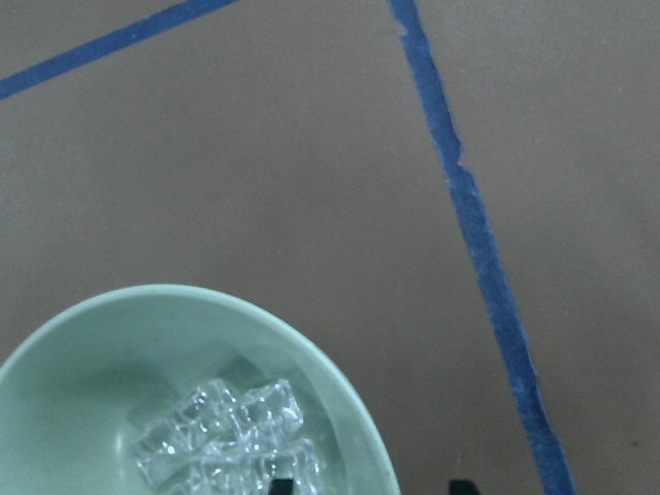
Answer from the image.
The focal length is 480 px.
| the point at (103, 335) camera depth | 151 millimeters. |
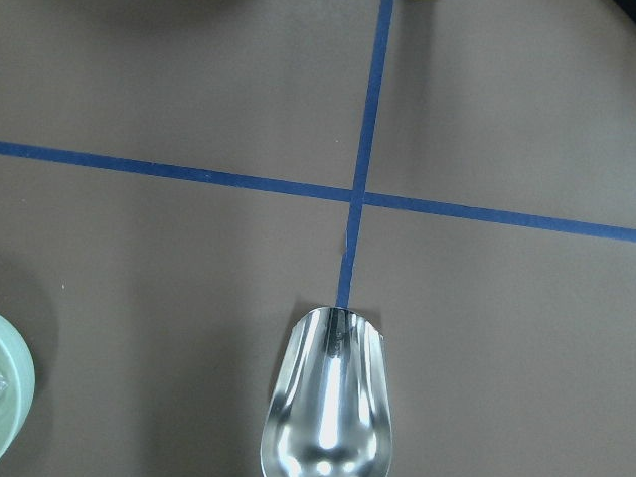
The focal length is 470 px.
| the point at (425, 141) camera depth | 367 millimeters. |
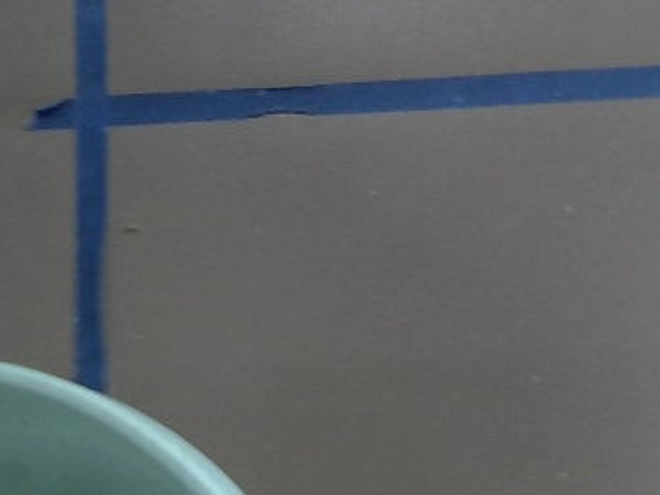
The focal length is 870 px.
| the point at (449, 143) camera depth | 269 millimeters. |
